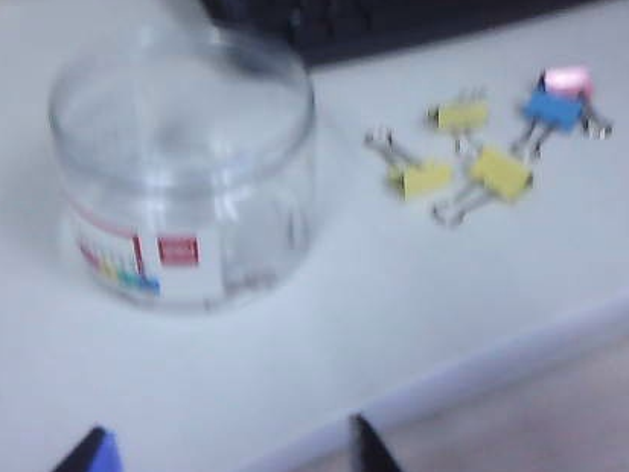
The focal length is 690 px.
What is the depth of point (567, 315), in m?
0.265
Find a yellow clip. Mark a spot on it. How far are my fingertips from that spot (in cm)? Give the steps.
Where the fingertips would meet: pixel (233, 443), depth ~ 9.5 cm
Yellow clip: pixel (498, 172), depth ~ 31.7 cm
Ahead = object depth - fingertip depth = 31.7 - 9.5 = 22.2 cm
Right of the fingertips ~ 10.0 cm
Down from the fingertips ~ -3.5 cm
Total distance = sqrt(ahead**2 + right**2 + down**2) = sqrt(22.2**2 + 10.0**2 + (-3.5)**2) = 24.6 cm
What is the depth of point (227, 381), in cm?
23.8
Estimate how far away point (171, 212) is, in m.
0.230
